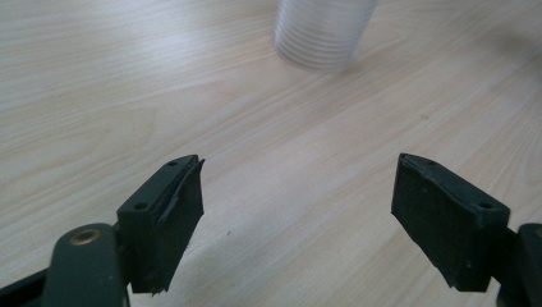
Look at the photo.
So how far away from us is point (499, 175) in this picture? approx. 7.7 inches
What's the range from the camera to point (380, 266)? approx. 5.7 inches
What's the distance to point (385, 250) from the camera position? approx. 5.9 inches
